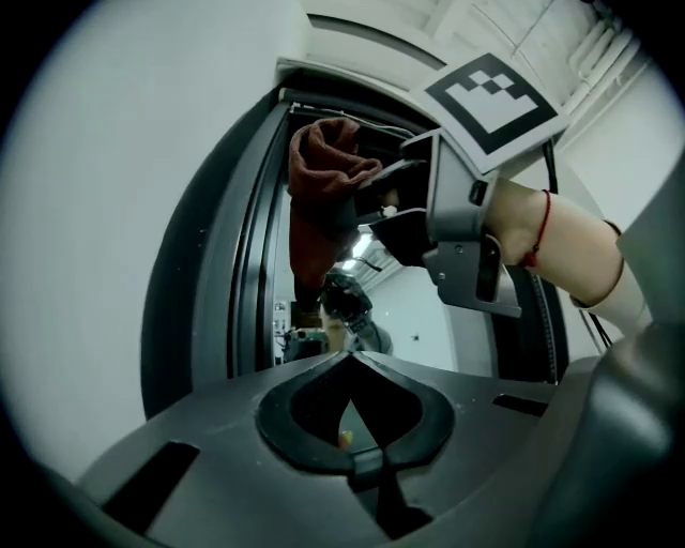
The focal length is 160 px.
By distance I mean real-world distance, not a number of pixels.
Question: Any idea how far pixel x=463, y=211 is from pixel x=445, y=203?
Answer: 0.5 inches.

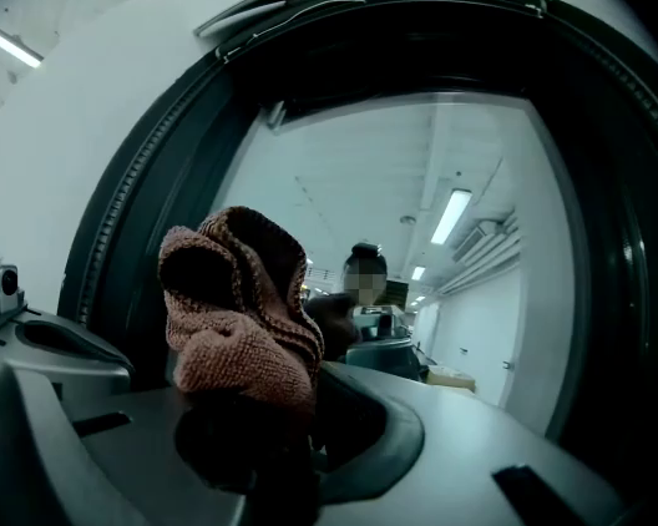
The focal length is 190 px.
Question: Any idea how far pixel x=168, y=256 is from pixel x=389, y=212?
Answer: 113.2 inches.

